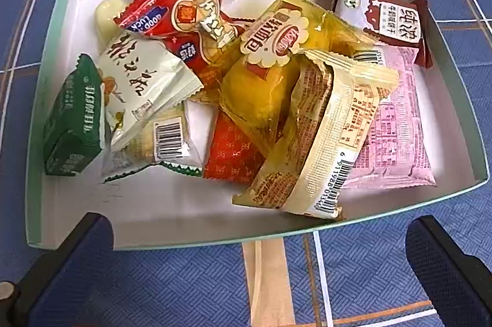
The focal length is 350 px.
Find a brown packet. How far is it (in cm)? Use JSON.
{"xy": [337, 92], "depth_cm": 16.3}
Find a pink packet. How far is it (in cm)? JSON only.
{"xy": [392, 157], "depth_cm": 18.9}
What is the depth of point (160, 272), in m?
0.19
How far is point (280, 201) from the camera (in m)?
0.17
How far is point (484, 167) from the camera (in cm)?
18.6
